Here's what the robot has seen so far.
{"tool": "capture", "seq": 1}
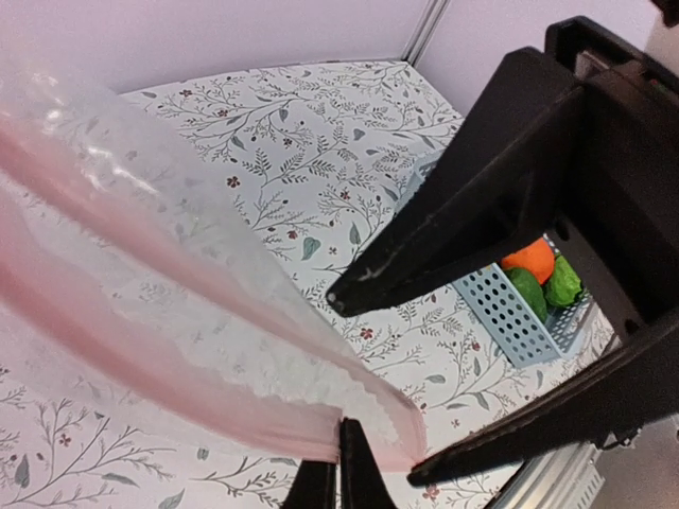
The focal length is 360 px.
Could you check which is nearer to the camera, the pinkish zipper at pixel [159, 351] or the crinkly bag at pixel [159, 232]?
pinkish zipper
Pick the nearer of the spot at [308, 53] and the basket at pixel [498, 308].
basket at pixel [498, 308]
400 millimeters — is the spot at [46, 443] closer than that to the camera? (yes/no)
yes
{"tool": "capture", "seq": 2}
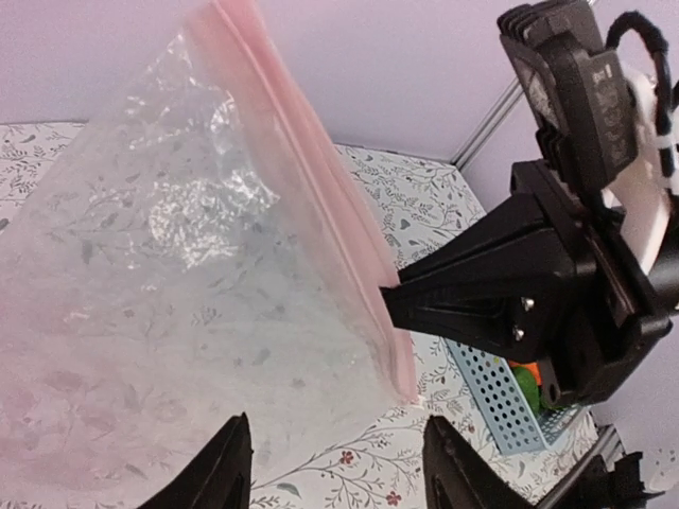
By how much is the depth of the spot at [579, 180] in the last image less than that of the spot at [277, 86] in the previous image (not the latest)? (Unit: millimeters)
461
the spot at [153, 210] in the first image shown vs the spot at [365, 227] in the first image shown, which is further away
spot at [365, 227] in the first image shown
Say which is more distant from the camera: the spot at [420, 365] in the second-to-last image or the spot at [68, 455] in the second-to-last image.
spot at [420, 365] in the second-to-last image
